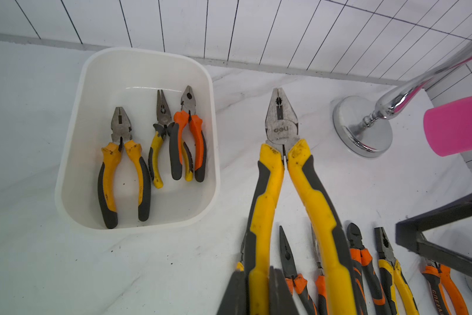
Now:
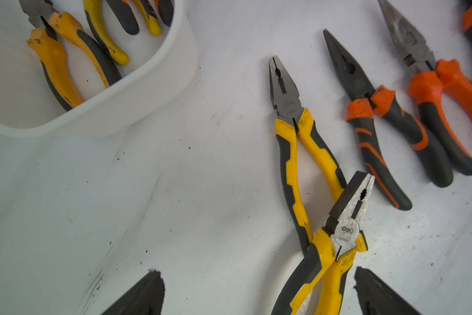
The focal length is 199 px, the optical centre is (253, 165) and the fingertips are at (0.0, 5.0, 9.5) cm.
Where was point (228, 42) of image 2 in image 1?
[228, 203]
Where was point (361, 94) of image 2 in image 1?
[289, 275]
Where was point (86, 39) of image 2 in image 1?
[142, 165]
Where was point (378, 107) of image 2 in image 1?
[297, 287]
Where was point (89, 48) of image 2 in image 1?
[143, 173]
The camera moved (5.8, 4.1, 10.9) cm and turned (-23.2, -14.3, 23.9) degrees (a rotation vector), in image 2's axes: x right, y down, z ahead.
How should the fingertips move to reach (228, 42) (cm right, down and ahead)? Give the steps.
In image 1: (228, 203)
Lens distortion: small, but non-square pixels can throw off triangulation
Estimated depth ≈ 19.0 cm
Right of the camera ≈ -2.4 cm
Down from the camera ≈ -11.0 cm
Offset = (right, down, depth) − fingertips = (-2.4, -11.0, 19.0) − (0.0, 5.0, 9.5) = (-2.4, -16.0, 9.5) cm
Between the fingers? no
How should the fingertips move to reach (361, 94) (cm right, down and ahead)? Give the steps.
In image 1: (289, 275)
Lens distortion: small, but non-square pixels can throw off triangulation
Estimated depth ≈ 17.3 cm
Right of the camera ≈ 9.4 cm
Down from the camera ≈ -5.8 cm
Offset = (right, down, depth) − fingertips = (9.4, -5.8, 17.3) − (0.0, 5.0, 9.5) = (9.4, -10.8, 7.8) cm
Between the fingers? no
